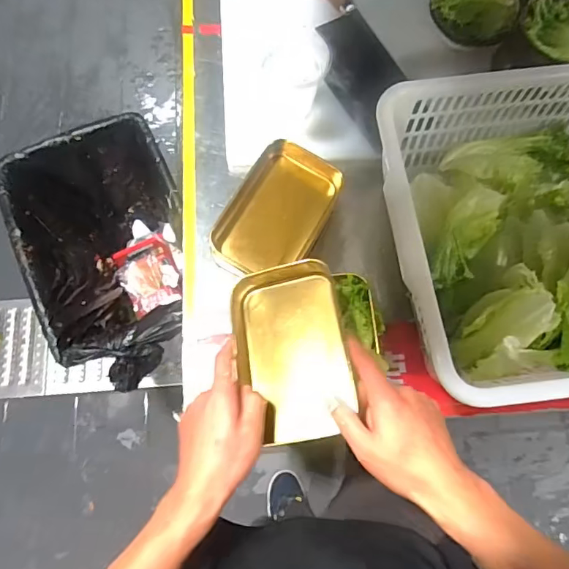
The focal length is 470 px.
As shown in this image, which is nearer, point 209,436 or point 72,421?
point 209,436

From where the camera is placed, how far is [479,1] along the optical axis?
2.516ft

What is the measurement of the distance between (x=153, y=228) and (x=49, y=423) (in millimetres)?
649

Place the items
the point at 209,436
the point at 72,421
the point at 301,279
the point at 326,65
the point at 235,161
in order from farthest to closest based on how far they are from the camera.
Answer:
the point at 72,421
the point at 235,161
the point at 326,65
the point at 301,279
the point at 209,436

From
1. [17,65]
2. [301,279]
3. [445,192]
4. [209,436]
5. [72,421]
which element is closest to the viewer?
[209,436]

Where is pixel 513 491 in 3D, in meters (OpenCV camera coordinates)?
(0.695, 0.627, 1.440)

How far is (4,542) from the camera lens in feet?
4.339

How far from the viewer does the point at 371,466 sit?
38.3 centimetres

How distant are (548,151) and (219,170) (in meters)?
0.489

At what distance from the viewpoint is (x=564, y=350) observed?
558 millimetres

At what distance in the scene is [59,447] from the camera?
1365mm

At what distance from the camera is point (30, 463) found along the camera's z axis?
1.358 metres

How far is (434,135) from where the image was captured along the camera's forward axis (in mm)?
665

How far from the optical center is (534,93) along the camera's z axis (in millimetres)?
632

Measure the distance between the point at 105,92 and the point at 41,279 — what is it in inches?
46.27

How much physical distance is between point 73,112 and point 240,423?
5.710 ft

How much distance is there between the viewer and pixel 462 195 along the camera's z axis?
582mm

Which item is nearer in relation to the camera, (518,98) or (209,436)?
(209,436)

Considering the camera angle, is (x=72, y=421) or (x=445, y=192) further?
(x=72, y=421)

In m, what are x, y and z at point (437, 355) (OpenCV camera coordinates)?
(0.157, 0.073, 0.486)

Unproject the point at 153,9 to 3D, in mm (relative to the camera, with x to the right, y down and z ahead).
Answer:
(-515, -1083, 1872)

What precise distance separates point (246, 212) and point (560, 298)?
38.5 cm

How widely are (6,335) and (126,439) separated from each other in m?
0.498
